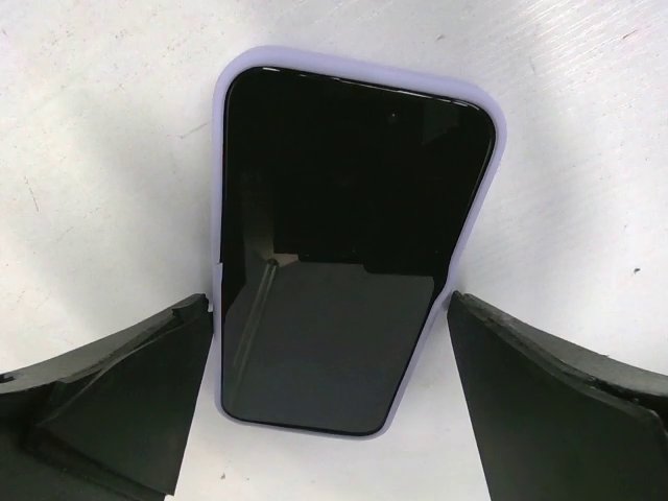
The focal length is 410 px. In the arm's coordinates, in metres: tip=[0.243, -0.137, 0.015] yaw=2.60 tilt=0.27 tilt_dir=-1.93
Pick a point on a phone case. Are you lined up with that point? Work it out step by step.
Phone case: pixel (261, 56)
Going straight down, the gripper lands at: (335, 303)
Offset right in the picture ≈ -0.017 m
Offset up in the picture ≈ 0.083 m
Picture right, in the arm's axes = (cos(yaw), sin(yaw)) = (cos(2.60), sin(2.60)) = (-0.857, 0.516)
Picture up, in the arm's axes = (-sin(yaw), cos(yaw)) = (-0.516, -0.857)
Move = offset right * picture right + offset up * picture up = -0.017 * (-0.857, 0.516) + 0.083 * (-0.516, -0.857) = (-0.028, -0.080) m
Target = tip + move = (0.243, -0.137) + (-0.028, -0.080) = (0.215, -0.217) m
Distance to move = sqrt((-0.028)^2 + (-0.080)^2) = 0.085 m
Lined up (within 0.02 m)? 0.085 >= 0.02, so no
